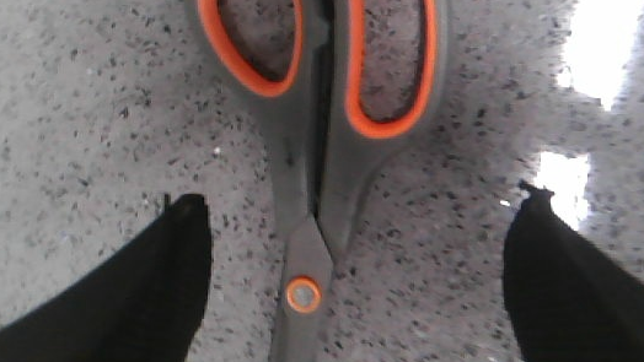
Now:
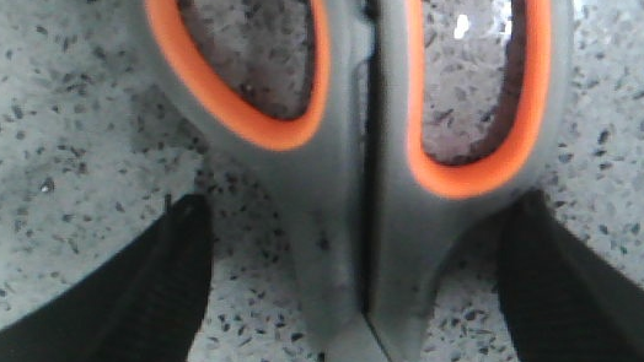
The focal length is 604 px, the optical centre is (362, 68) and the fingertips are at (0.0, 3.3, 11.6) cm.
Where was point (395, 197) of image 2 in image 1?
[336, 133]
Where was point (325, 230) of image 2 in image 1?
[291, 152]
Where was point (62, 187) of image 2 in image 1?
[133, 115]
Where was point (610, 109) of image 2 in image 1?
[485, 94]
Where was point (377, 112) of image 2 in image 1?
[331, 79]
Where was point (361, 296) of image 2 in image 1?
[314, 203]
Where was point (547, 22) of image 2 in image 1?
[435, 27]
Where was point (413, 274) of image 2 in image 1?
[345, 187]
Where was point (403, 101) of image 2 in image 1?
[345, 71]
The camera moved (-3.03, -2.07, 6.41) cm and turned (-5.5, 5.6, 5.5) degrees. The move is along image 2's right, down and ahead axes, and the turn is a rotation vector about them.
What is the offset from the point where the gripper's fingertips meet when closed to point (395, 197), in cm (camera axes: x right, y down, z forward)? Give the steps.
In image 1: (336, 133)
Lens distortion: small
Corrected for the turn = (336, 133) rotated by (5.5, -5.6, -5.5) degrees = (280, 80)
Parallax in y = 80 - 197 = -117 px
Pixels from centre = 80 - 68 = 12 px
Depth = (focal length * move down - pixels from centre * move ahead) / parallax = (604 * (-2.07) - 12 * 6.41) / (-117) = (-1250.28 - 76.92) / (-117) = -1327.2 / (-117) = 11.3 cm
Right of the camera = (x - centre x) * depth / focal length = (395 - 362) * 11.3 / 604 = 0.6 cm
Down from the camera = (y - centre y) * depth / focal length = (197 - 68) * 11.3 / 604 = 2.4 cm
From the fingertips = (right, down, depth) - fingertips = (0.6, 2.4, 11.3) - (0.0, 3.3, 11.6) = (0.6, -0.9, -0.3) cm
Would the fingertips close on that exact spot? yes
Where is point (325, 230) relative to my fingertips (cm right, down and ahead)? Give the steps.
In image 1: (291, 152)
Lens distortion: small
Corrected for the turn = (291, 152) rotated by (5.5, -5.6, -5.5) degrees = (237, 104)
Parallax in y = 104 - 230 = -126 px
Pixels from centre = 104 - 68 = 36 px
Depth = (focal length * move down - pixels from centre * move ahead) / parallax = (604 * (-2.07) - 36 * 6.41) / (-126) = (-1250.28 - 230.76) / (-126) = -1481.04 / (-126) = 11.8 cm
Right of the camera = (x - centre x) * depth / focal length = (325 - 362) * 11.8 / 604 = -0.7 cm
Down from the camera = (y - centre y) * depth / focal length = (230 - 68) * 11.8 / 604 = 3.2 cm
From the fingertips = (right, down, depth) - fingertips = (-0.7, 3.2, 11.8) - (0.0, 3.3, 11.6) = (-0.7, -0.1, 0.2) cm
Would the fingertips close on that exact spot? yes
